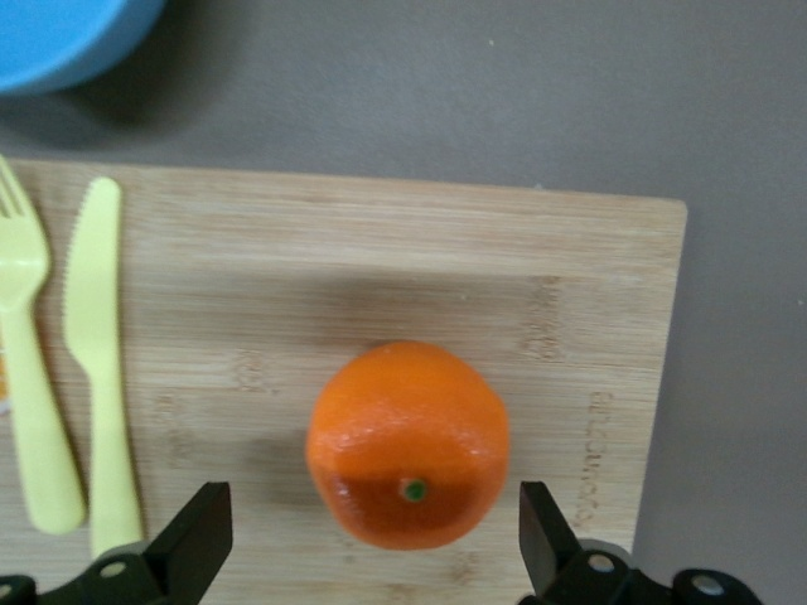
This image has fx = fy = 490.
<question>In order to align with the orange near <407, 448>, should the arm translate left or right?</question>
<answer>right</answer>
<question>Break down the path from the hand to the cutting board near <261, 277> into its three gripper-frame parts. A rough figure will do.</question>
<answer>left by 5 cm; up by 7 cm; forward by 4 cm</answer>
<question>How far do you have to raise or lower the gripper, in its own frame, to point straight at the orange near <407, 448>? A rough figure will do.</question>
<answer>up by 2 cm</answer>
